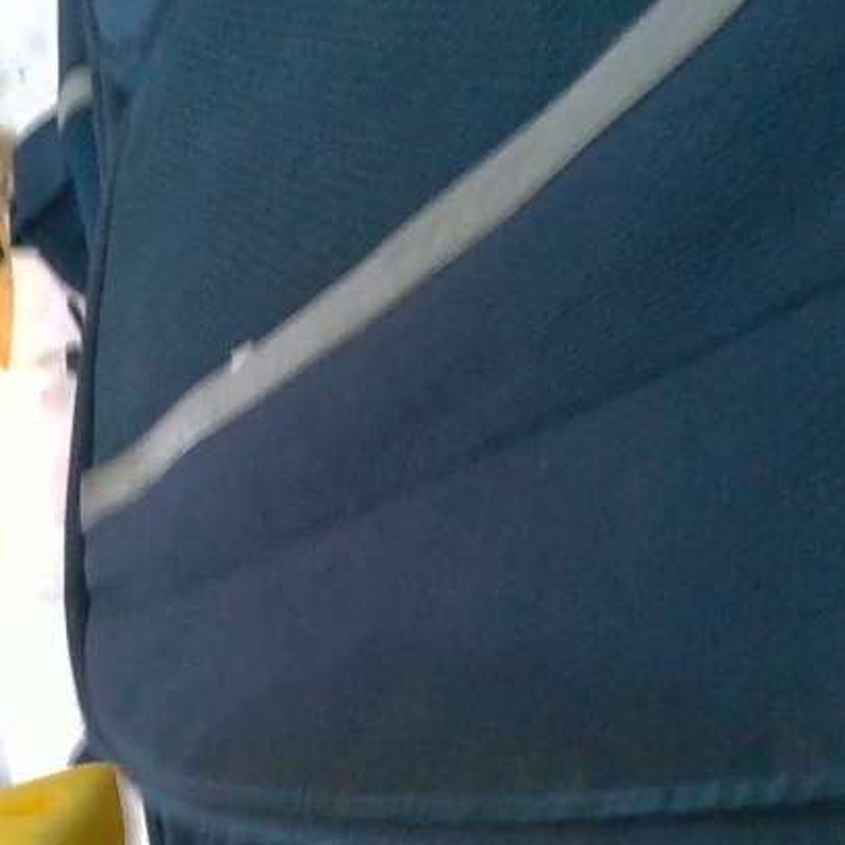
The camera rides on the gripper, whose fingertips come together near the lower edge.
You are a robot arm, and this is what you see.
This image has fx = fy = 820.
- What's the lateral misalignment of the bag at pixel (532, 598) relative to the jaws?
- Right 22 millimeters.
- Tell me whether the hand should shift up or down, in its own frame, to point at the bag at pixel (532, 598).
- Up.
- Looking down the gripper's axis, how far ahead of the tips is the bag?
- 11 millimeters.
